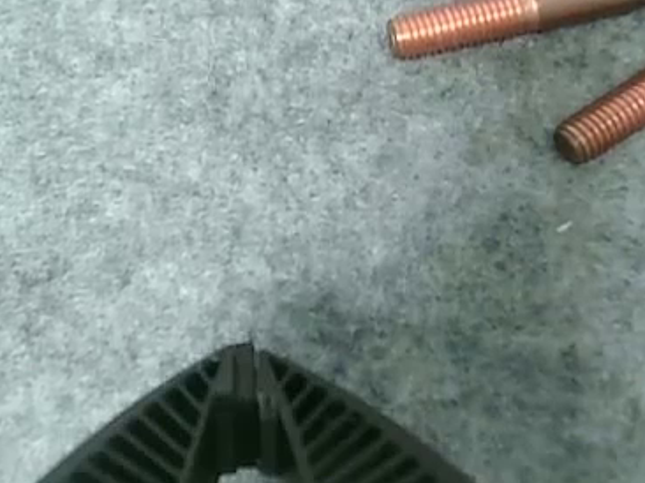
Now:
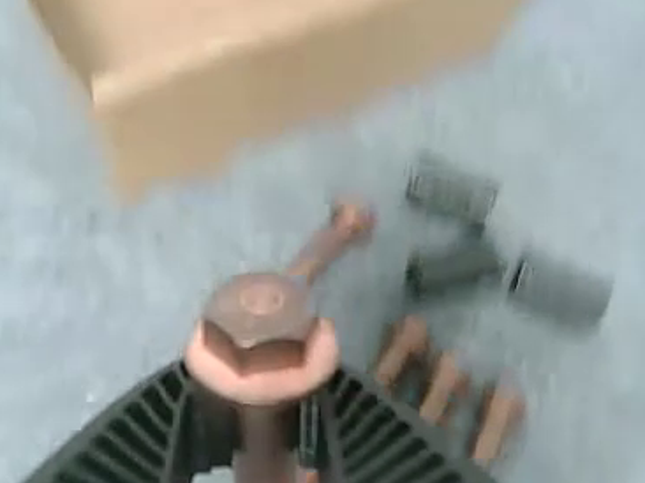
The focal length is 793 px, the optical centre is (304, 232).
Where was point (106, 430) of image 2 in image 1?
on the gripper
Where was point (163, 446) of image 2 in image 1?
on the gripper
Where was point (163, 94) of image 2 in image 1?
out of view
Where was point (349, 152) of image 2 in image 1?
out of view
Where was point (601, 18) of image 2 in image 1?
out of view
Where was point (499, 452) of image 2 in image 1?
out of view
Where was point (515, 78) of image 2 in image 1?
out of view
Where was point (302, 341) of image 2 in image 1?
moved
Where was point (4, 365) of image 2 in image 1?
out of view
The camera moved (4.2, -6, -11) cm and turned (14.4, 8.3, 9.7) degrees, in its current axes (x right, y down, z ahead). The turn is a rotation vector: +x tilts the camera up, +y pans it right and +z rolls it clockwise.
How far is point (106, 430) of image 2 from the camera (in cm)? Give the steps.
Match in image 1: it moves with the camera, so can't triangulate
Depth ≈ 10.1 cm
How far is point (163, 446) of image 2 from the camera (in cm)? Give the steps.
Match in image 1: it moves with the camera, so can't triangulate
Depth ≈ 10.3 cm
